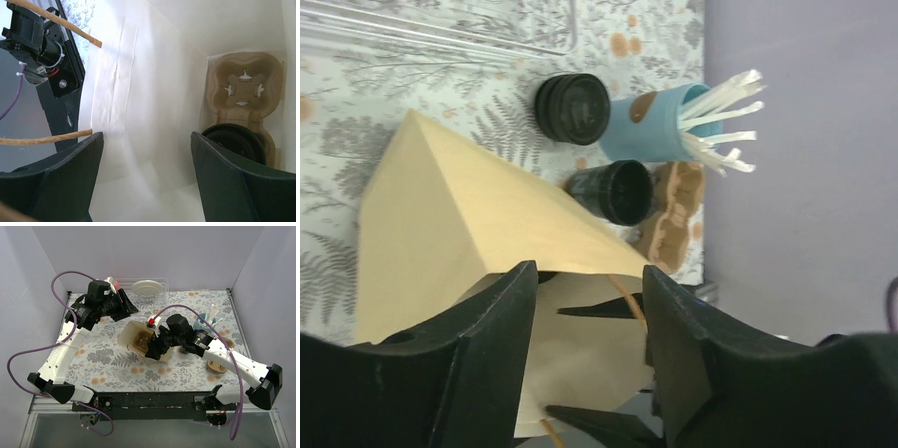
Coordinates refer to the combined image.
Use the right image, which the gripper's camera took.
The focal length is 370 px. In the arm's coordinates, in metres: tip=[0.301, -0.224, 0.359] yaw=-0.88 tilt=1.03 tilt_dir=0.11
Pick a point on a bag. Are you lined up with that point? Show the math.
Bag: at (459, 224)
Spot straight below the gripper: (382, 224)
Gap right in the image ≈ -0.014 m, ignoring height (the point only appears right of the landing spot because of the viewpoint)
Gap up in the image ≈ 0.014 m
Image right, in the arm's axes = (cos(yaw), sin(yaw)) = (cos(-0.88), sin(-0.88)) = (0.637, -0.771)
Image up, in the arm's axes = (-sin(yaw), cos(yaw)) = (0.771, 0.637)
Move = gap right * image right + gap up * image up = -0.014 * (0.637, -0.771) + 0.014 * (0.771, 0.637) = (0.002, 0.020) m
Goal = tip + move = (0.301, -0.224) + (0.002, 0.020) = (0.303, -0.204) m
Distance to move = sqrt(0.002^2 + 0.020^2) = 0.02010 m
Lined up (within 0.02 m)? 0.02010 >= 0.02, so no
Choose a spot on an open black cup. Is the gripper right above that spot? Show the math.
Open black cup: at (620, 191)
Spot straight below the gripper: (382, 224)
Gap right in the image ≈ 0.284 m
Gap up in the image ≈ 0.039 m
Image right, in the arm's axes = (cos(yaw), sin(yaw)) = (cos(-0.88), sin(-0.88)) = (0.637, -0.771)
Image up, in the arm's axes = (-sin(yaw), cos(yaw)) = (0.771, 0.637)
Move = gap right * image right + gap up * image up = 0.284 * (0.637, -0.771) + 0.039 * (0.771, 0.637) = (0.211, -0.194) m
Goal = tip + move = (0.301, -0.224) + (0.211, -0.194) = (0.512, -0.418) m
Distance to move = sqrt(0.211^2 + (-0.194)^2) = 0.287 m
Lined up (within 0.02 m)? 0.287 >= 0.02, so no
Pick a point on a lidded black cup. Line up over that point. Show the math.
Lidded black cup: at (572, 107)
Spot straight below the gripper: (382, 224)
Gap right in the image ≈ 0.210 m
Gap up in the image ≈ 0.147 m
Image right, in the arm's axes = (cos(yaw), sin(yaw)) = (cos(-0.88), sin(-0.88)) = (0.637, -0.771)
Image up, in the arm's axes = (-sin(yaw), cos(yaw)) = (0.771, 0.637)
Move = gap right * image right + gap up * image up = 0.210 * (0.637, -0.771) + 0.147 * (0.771, 0.637) = (0.247, -0.068) m
Goal = tip + move = (0.301, -0.224) + (0.247, -0.068) = (0.548, -0.292) m
Distance to move = sqrt(0.247^2 + (-0.068)^2) = 0.256 m
Lined up before the move (within 0.02 m)? 0.256 >= 0.02, so no
